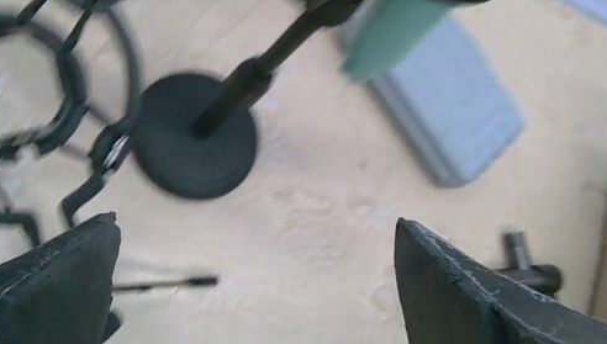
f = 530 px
Say whether the spot at pixel <142, 175> is located less than 100cm from the camera that shot this.

Yes

Which is further into the scene, the spot at pixel <581, 33> or the spot at pixel <348, 275>? Answer in a sentence.

The spot at pixel <581, 33> is further away.

What's the depth to the spot at pixel <568, 79>? Answer in a sentence.

The depth is 68.2cm.

Find the distance between the spot at pixel <596, 16> and the camera. Tell me briefly.

Around 74.3cm.

What's the range from the camera to the spot at pixel <466, 228>? Tell me briefly.

Estimated at 55.2cm.

How far away does the spot at pixel <517, 250> sit from the point where this was shot? Answer in a sentence.

The spot at pixel <517, 250> sits about 55.4cm away.

Give an estimate of the distance between the spot at pixel <348, 275> and the spot at pixel <568, 79>. Answer in a sentence.

It comes to 41.8cm.

